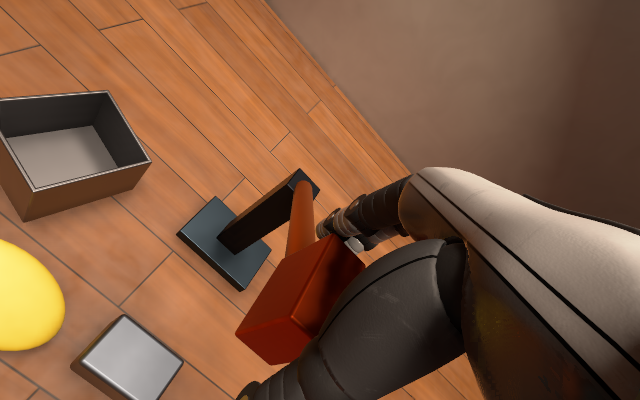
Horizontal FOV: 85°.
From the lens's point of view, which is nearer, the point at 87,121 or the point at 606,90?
the point at 87,121

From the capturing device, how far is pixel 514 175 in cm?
268.9

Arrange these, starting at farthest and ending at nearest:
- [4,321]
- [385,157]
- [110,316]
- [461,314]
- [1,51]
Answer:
[385,157]
[1,51]
[110,316]
[4,321]
[461,314]

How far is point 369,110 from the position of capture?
9.198ft

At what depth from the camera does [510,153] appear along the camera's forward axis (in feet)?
8.547

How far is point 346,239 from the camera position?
19.4 cm

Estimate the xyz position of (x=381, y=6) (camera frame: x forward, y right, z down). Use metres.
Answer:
(2.352, 0.412, -1.296)

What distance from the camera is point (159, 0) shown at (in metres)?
0.695

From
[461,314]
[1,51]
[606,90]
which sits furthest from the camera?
[606,90]

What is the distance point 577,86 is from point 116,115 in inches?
104.66

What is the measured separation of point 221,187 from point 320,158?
293mm

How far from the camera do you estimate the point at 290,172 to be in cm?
73.4

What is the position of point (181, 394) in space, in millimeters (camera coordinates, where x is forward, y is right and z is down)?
(427, -168, 237)

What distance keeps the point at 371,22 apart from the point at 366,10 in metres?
0.083

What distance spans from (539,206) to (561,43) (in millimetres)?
2653

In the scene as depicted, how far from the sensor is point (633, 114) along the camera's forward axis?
2199mm

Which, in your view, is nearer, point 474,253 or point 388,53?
point 474,253

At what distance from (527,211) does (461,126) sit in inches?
109.82

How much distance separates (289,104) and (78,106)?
0.473 metres

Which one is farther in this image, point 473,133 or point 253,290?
point 473,133

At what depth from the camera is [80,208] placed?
44.1cm

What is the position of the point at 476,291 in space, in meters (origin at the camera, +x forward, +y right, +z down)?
(0.069, 0.031, 0.018)

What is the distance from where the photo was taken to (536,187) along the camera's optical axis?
268.2cm
